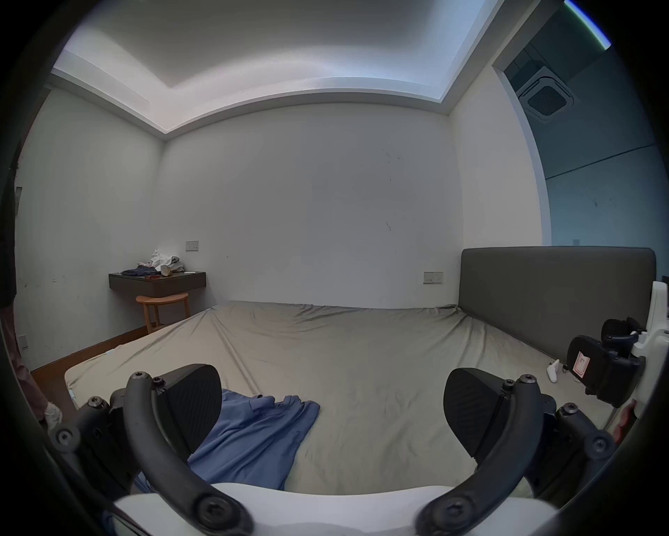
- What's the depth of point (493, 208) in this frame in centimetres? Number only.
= 103
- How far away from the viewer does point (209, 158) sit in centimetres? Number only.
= 154
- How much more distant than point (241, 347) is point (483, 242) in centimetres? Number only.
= 40
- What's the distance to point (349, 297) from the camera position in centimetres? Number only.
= 154
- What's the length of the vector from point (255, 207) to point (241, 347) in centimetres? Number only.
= 119
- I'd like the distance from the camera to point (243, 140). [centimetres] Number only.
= 152
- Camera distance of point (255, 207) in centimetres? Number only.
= 155
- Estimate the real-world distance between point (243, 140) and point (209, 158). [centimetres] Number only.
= 41
